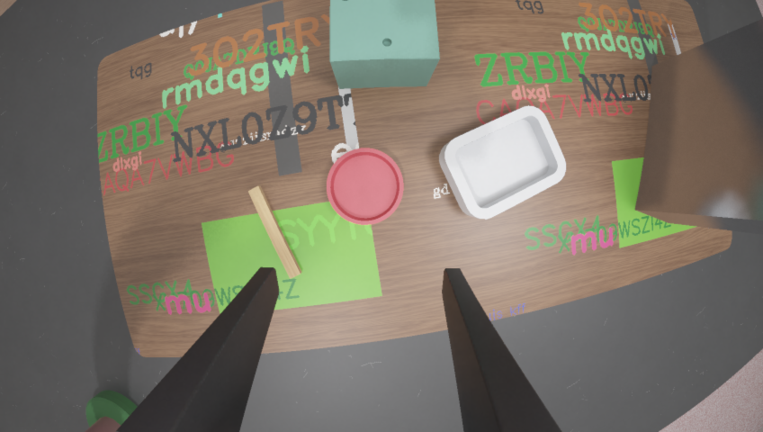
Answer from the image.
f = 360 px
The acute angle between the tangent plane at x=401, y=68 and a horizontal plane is 90 degrees.
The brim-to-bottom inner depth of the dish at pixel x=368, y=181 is 0.8 centimeters.
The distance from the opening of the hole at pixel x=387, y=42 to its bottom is 0.5 centimeters.
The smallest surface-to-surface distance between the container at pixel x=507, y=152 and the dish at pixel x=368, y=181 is 3.2 centimeters.
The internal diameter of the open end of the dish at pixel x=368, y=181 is 5.2 centimeters.
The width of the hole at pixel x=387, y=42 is 0.6 centimeters.
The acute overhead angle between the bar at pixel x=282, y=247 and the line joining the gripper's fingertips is 65 degrees.
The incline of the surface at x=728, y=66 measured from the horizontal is 90 degrees.
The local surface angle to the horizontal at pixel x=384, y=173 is 0 degrees.
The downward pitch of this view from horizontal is 87 degrees.
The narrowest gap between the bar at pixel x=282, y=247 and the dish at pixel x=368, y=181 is 4.7 centimeters.
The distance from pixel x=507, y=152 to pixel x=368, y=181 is 11.3 centimeters.
